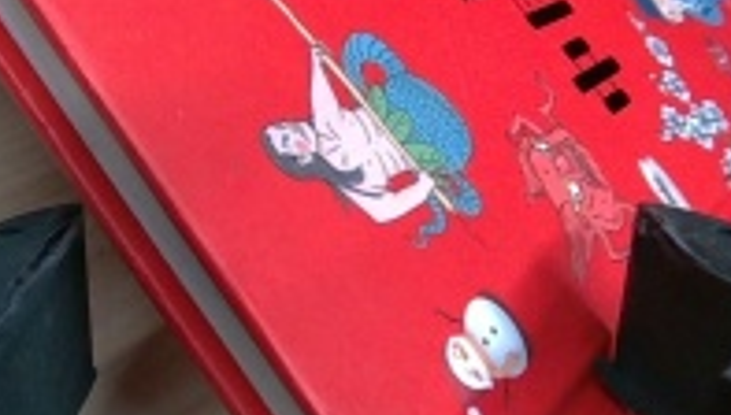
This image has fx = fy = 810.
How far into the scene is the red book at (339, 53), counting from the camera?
103 mm
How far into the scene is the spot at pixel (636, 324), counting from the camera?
97 mm
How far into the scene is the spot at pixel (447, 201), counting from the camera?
101 mm
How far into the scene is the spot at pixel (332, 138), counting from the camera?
95 mm
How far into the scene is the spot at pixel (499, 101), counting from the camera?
124 mm
